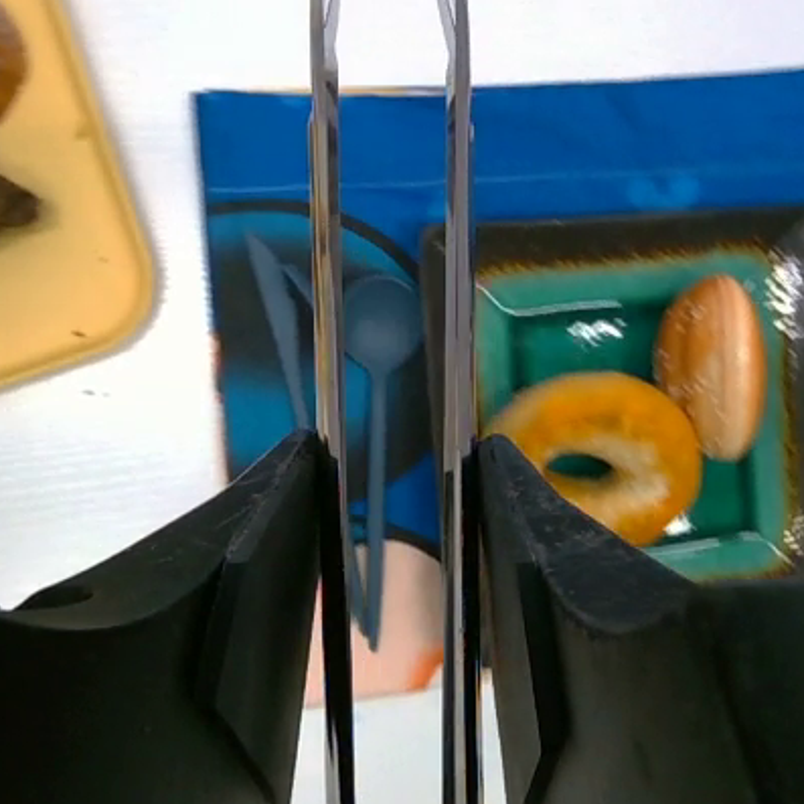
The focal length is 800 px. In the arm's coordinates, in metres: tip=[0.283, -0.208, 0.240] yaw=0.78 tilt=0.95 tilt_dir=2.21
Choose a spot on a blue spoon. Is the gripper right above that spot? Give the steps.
Blue spoon: at (377, 343)
Going straight down, the gripper lands at: (331, 423)
Error right in the picture ~ 0.022 m
Error up in the picture ~ 0.038 m
Picture right, in the arm's axes = (cos(yaw), sin(yaw)) = (cos(0.78), sin(0.78)) = (0.711, 0.703)
Picture up, in the arm's axes = (-sin(yaw), cos(yaw)) = (-0.703, 0.711)
Move = error right * picture right + error up * picture up = 0.022 * (0.711, 0.703) + 0.038 * (-0.703, 0.711) = (-0.011, 0.042) m
Goal = tip + move = (0.283, -0.208) + (-0.011, 0.042) = (0.272, -0.166) m
Distance to move = sqrt((-0.011)**2 + 0.042**2) = 0.043 m
Lined up (within 0.02 m)? 0.043 >= 0.02, so no
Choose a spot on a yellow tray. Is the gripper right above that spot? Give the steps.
Yellow tray: at (5, 323)
Going straight down, the gripper lands at: (331, 423)
Error right in the picture ~ -0.142 m
Error up in the picture ~ 0.045 m
Picture right, in the arm's axes = (cos(yaw), sin(yaw)) = (cos(0.78), sin(0.78)) = (0.711, 0.703)
Picture up, in the arm's axes = (-sin(yaw), cos(yaw)) = (-0.703, 0.711)
Move = error right * picture right + error up * picture up = -0.142 * (0.711, 0.703) + 0.045 * (-0.703, 0.711) = (-0.133, -0.068) m
Goal = tip + move = (0.283, -0.208) + (-0.133, -0.068) = (0.150, -0.276) m
Distance to move = sqrt((-0.133)**2 + (-0.068)**2) = 0.149 m
Lined up (within 0.02 m)? 0.149 >= 0.02, so no
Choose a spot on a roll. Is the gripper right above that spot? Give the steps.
Roll: at (711, 365)
Going straight down, the gripper lands at: (331, 423)
Error right in the picture ~ 0.164 m
Error up in the picture ~ 0.025 m
Picture right, in the arm's axes = (cos(yaw), sin(yaw)) = (cos(0.78), sin(0.78)) = (0.711, 0.703)
Picture up, in the arm's axes = (-sin(yaw), cos(yaw)) = (-0.703, 0.711)
Move = error right * picture right + error up * picture up = 0.164 * (0.711, 0.703) + 0.025 * (-0.703, 0.711) = (0.099, 0.133) m
Goal = tip + move = (0.283, -0.208) + (0.099, 0.133) = (0.382, -0.075) m
Distance to move = sqrt(0.099**2 + 0.133**2) = 0.166 m
Lined up (within 0.02 m)? 0.166 >= 0.02, so no
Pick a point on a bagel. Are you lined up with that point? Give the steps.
Bagel: at (592, 452)
Going straight down, the gripper lands at: (331, 423)
Error right in the picture ~ 0.109 m
Error up in the picture ~ -0.012 m
Picture right, in the arm's axes = (cos(yaw), sin(yaw)) = (cos(0.78), sin(0.78)) = (0.711, 0.703)
Picture up, in the arm's axes = (-sin(yaw), cos(yaw)) = (-0.703, 0.711)
Move = error right * picture right + error up * picture up = 0.109 * (0.711, 0.703) + (-0.012) * (-0.703, 0.711) = (0.086, 0.068) m
Goal = tip + move = (0.283, -0.208) + (0.086, 0.068) = (0.369, -0.140) m
Distance to move = sqrt(0.086**2 + 0.068**2) = 0.110 m
Lined up (within 0.02 m)? 0.110 >= 0.02, so no
